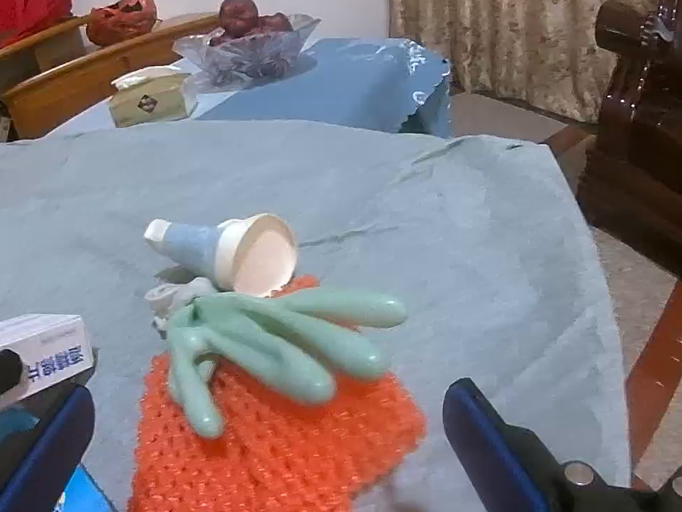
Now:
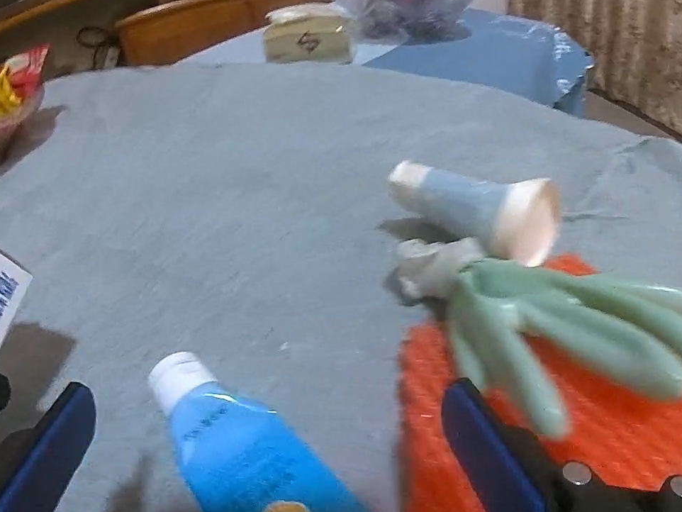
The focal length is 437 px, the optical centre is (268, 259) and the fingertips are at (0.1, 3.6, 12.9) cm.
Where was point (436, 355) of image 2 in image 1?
[164, 377]
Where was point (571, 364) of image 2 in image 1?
[249, 377]
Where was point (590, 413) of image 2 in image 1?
[263, 418]
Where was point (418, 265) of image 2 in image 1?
[162, 305]
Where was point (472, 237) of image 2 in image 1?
[202, 276]
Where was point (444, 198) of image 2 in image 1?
[179, 247]
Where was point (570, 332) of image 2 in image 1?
[238, 350]
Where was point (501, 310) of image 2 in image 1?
[186, 338]
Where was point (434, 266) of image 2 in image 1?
[173, 304]
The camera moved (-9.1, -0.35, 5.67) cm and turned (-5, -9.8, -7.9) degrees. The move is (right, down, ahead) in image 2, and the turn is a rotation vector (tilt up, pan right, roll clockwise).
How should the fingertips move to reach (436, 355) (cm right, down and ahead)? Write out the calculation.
In image 1: (164, 377)
Lens distortion: too large to triangulate
Depth ≈ 16.8 cm
Right of the camera ≈ 6.9 cm
Down from the camera ≈ 4.0 cm
Offset = (right, down, depth) − fingertips = (6.9, 4.0, 16.8) − (0.1, 3.6, 12.9) = (6.8, 0.4, 3.9) cm
Between the fingers? no
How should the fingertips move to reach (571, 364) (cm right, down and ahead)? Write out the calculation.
In image 1: (249, 377)
Lens distortion: too large to triangulate
Depth ≈ 12.6 cm
Right of the camera ≈ 10.9 cm
Down from the camera ≈ 3.7 cm
Offset = (right, down, depth) − fingertips = (10.9, 3.7, 12.6) − (0.1, 3.6, 12.9) = (10.8, 0.1, -0.3) cm
Between the fingers? no
